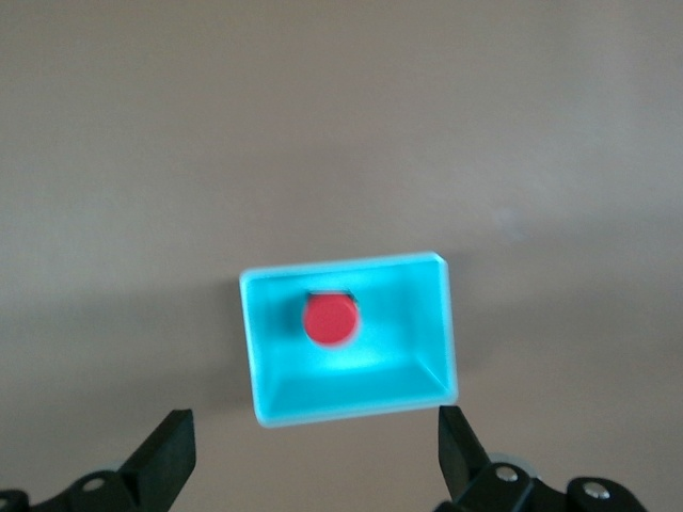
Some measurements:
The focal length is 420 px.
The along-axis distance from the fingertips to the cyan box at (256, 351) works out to one hundred thirty-two millimetres.
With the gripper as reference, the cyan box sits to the left.
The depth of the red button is two hundred eighty-five millimetres.
